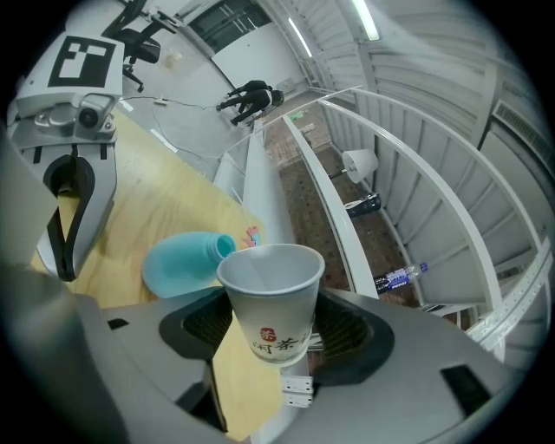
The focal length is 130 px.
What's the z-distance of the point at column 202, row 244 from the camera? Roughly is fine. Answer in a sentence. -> I'd say 10 centimetres.
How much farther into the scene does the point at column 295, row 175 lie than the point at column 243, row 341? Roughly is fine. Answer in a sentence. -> The point at column 295, row 175 sits 140 centimetres further back.
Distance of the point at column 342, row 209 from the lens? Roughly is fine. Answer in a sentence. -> It's roughly 42 centimetres from the lens.
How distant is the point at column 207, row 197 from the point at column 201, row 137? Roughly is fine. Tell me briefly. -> Roughly 191 centimetres.
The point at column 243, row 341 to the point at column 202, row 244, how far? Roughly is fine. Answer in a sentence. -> I'd say 26 centimetres.
